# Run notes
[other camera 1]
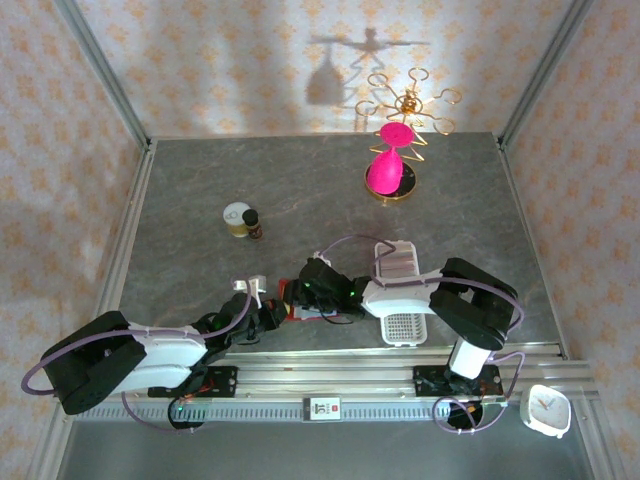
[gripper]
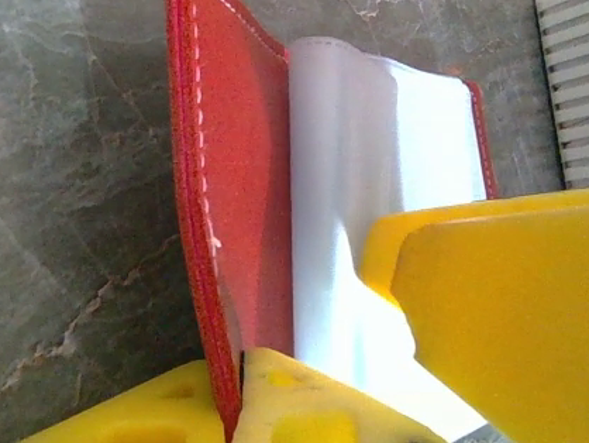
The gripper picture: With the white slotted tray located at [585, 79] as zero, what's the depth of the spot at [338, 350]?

-0.163 m

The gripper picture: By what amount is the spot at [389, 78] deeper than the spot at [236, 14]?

0.043 m

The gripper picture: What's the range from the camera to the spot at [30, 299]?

0.079 m

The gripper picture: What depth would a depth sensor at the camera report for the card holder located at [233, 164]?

0.087 m

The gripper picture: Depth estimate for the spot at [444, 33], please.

0.202 m

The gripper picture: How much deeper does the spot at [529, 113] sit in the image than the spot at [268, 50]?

0.156 m

